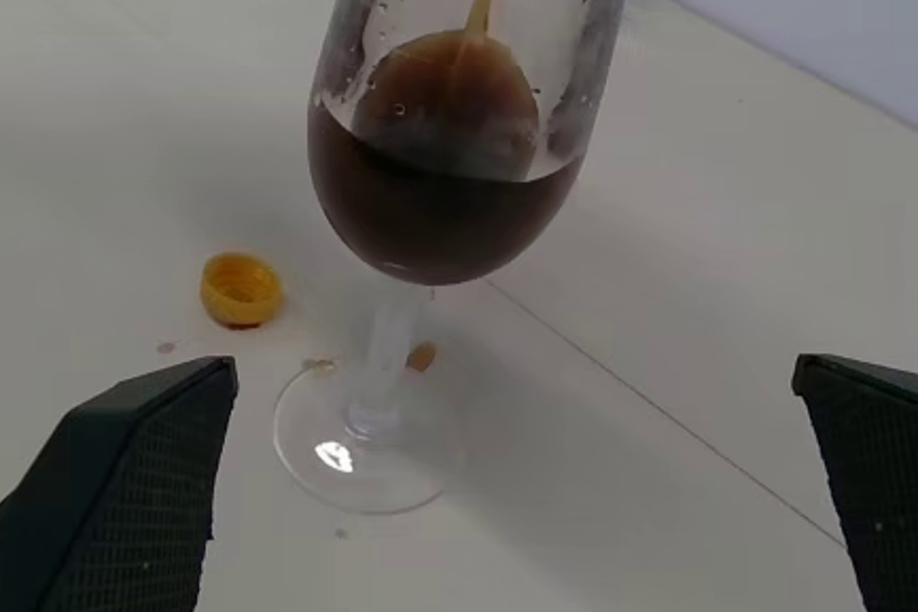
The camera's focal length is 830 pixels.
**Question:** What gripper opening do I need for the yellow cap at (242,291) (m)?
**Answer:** Approximately 0.030 m.

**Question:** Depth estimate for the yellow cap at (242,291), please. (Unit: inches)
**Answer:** Approximately 12.5 in.

